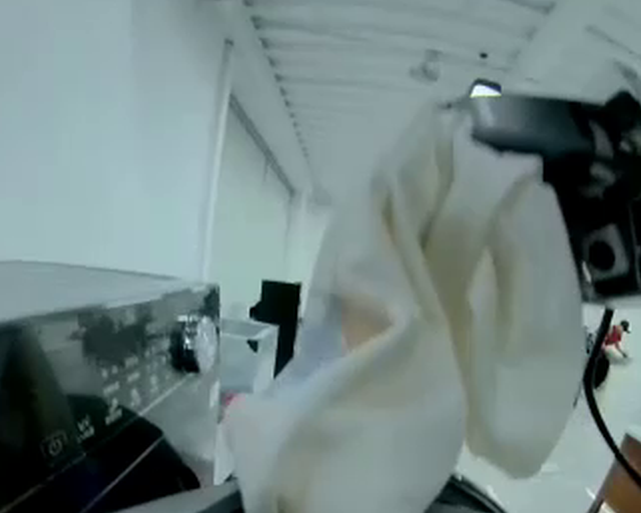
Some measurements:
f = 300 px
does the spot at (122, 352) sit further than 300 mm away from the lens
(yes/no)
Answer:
no
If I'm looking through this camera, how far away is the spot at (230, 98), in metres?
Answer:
2.371 m
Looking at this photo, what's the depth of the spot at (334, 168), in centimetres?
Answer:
487.2 cm
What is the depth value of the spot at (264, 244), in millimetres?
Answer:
3877 mm
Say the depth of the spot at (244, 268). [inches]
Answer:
126.5 in
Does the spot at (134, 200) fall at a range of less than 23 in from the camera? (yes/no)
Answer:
no
